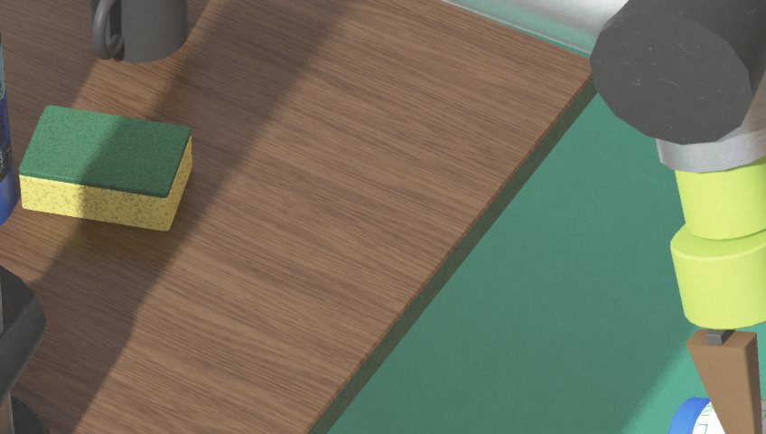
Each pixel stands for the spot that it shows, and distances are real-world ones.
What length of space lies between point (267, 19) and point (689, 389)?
2.449 ft

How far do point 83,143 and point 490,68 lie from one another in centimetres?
32.7

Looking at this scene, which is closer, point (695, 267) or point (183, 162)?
point (695, 267)

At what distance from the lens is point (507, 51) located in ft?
7.34

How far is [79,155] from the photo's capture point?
6.846ft

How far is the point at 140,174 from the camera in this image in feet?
6.81

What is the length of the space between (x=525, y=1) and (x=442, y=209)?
2.076 feet

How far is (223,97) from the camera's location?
2193mm

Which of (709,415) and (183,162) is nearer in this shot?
(709,415)

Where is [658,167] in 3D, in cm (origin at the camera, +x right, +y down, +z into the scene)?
(28.5, -5.1, 302.9)

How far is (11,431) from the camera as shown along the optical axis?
1884 mm

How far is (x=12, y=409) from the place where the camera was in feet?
6.31

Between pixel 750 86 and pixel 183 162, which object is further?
pixel 183 162

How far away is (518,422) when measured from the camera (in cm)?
277.7

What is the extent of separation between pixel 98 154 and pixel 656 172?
3.458 feet

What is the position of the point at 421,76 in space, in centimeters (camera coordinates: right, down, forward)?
(2.9, -10.6, 221.4)

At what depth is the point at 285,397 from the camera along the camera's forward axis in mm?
1982
